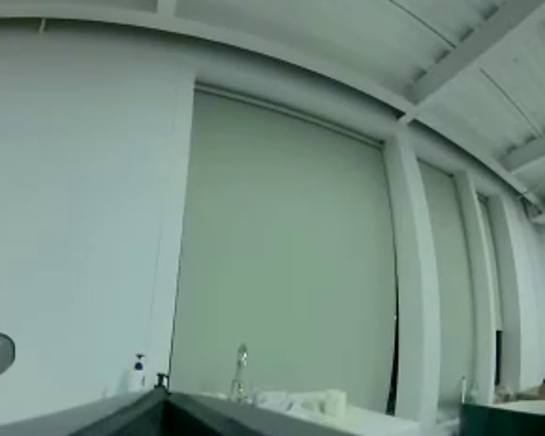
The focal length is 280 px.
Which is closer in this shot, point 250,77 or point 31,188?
point 31,188

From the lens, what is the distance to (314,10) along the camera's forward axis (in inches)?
64.56

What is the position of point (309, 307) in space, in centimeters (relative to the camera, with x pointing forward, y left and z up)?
(154.4, -21.3, -47.9)

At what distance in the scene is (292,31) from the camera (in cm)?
175.4

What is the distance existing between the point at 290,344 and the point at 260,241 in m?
0.56

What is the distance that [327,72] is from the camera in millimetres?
1856

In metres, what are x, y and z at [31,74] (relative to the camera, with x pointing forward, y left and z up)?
(1.065, 1.172, 0.818)

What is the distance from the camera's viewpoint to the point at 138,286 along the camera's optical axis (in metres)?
0.99

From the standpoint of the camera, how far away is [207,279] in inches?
51.31

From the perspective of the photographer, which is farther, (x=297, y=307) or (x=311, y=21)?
(x=311, y=21)

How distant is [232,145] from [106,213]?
86.1cm

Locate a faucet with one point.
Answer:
(243, 367)

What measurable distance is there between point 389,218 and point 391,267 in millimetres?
359

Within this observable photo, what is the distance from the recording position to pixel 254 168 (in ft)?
5.47

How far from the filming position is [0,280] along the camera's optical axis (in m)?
0.73

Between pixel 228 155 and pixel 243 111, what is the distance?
14.52 inches

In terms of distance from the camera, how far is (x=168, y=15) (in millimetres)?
1344

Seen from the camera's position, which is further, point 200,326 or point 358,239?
point 358,239
